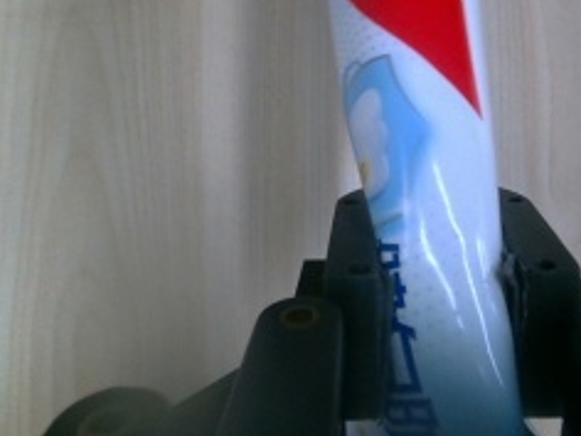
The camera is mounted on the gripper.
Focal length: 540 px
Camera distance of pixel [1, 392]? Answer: ~7.2 in
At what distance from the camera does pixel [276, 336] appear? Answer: ~2.7 in
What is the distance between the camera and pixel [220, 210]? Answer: ~7.2 in
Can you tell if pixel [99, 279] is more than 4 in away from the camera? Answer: yes
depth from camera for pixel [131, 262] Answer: ~7.1 in
